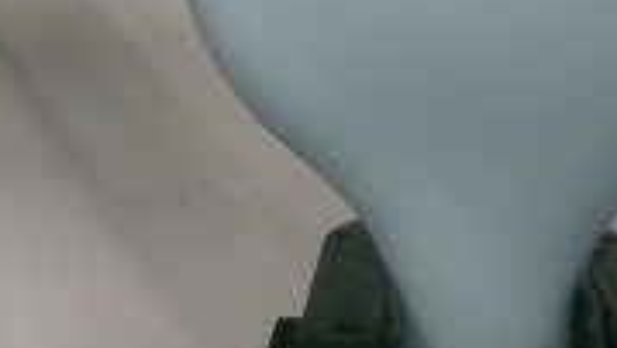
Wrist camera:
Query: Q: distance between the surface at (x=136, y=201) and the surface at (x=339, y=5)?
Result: roughly 162 millimetres
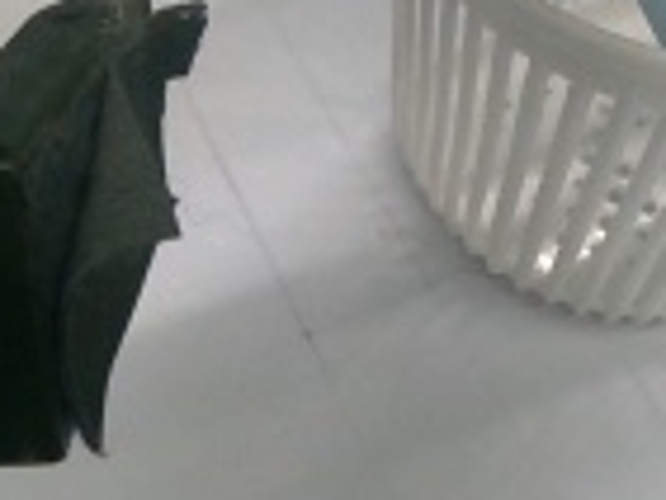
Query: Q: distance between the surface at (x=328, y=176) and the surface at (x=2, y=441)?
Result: roughly 166 millimetres
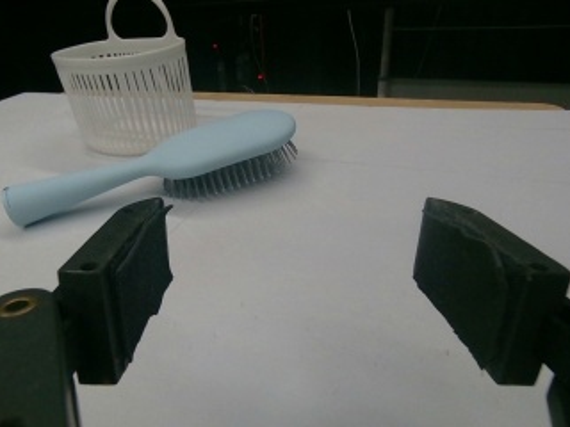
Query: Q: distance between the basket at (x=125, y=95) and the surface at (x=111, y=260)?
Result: roughly 309 millimetres
